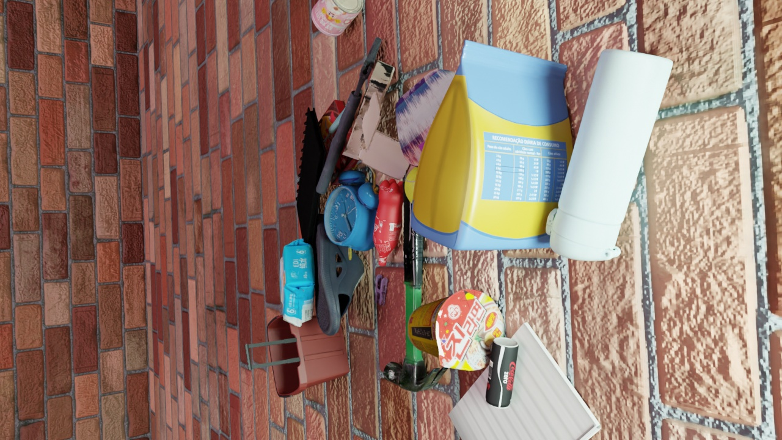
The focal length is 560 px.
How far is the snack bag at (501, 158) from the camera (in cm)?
60.9
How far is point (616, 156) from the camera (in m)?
0.523
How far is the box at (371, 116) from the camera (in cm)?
87.5
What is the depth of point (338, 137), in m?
1.030
